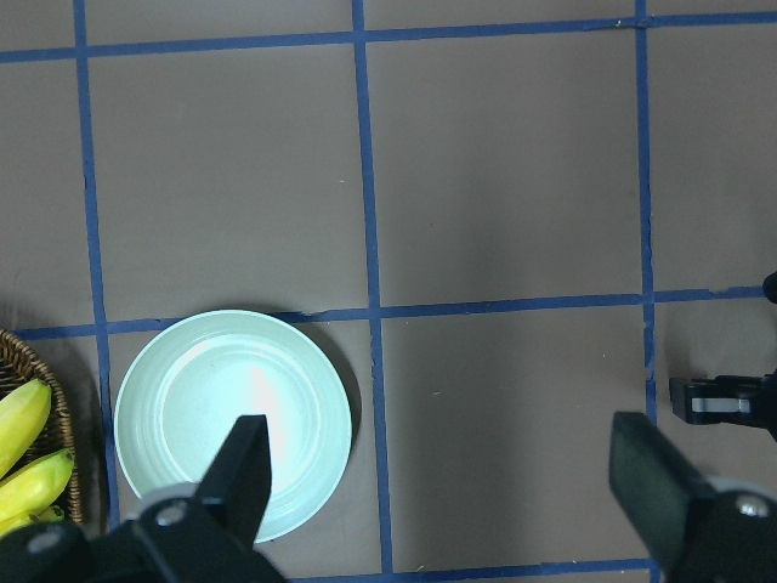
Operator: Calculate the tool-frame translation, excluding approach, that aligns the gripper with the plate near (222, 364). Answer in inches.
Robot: 6.7 inches left, then 3.7 inches down
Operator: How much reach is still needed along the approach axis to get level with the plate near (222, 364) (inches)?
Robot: 12.4 inches
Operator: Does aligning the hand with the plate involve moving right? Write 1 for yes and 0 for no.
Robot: 0
